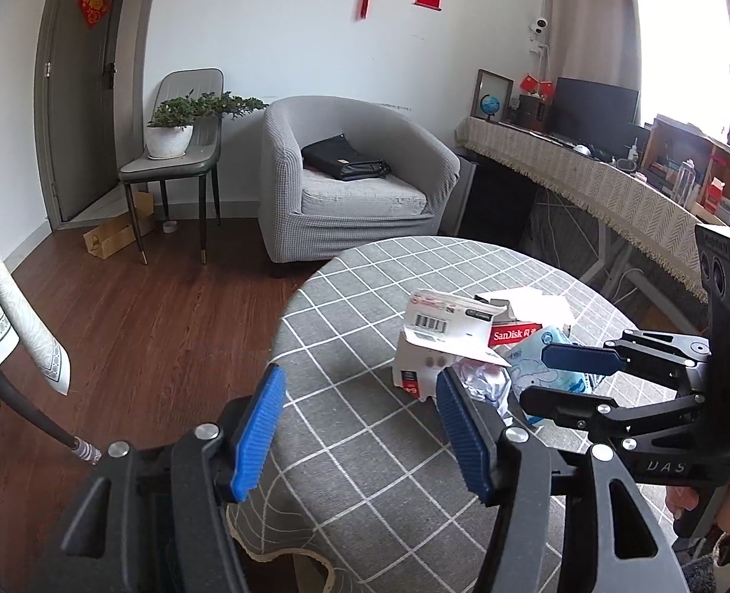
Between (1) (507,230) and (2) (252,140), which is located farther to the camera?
(1) (507,230)

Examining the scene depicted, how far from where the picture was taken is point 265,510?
16.8cm

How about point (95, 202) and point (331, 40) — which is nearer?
point (331, 40)

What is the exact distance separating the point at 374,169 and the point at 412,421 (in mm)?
1166

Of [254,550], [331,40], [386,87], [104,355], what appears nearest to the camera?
[254,550]

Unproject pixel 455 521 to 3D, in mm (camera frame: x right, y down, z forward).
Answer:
(54, 132, 144)

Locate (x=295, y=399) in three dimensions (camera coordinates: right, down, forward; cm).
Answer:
(-4.7, 7.0, 20.2)

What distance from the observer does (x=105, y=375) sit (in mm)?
682

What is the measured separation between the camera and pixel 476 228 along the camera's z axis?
1.630 meters

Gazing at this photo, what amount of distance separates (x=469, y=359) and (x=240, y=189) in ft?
5.207

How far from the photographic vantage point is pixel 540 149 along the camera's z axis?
1.024 m

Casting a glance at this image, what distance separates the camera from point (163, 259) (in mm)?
1191

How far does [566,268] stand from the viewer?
1.398m

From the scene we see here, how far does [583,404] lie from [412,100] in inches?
65.91

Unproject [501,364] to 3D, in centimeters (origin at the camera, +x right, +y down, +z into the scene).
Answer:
(9.0, 4.5, 19.1)

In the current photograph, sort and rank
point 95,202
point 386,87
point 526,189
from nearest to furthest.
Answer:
point 386,87, point 526,189, point 95,202

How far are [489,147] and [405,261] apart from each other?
131.2 centimetres

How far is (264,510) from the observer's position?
16.8 cm

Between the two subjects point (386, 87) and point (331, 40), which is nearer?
point (331, 40)

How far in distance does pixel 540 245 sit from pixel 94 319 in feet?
7.075

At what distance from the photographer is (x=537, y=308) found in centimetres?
24.5

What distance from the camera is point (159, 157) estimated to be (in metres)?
1.010

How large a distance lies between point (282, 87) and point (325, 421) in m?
1.545
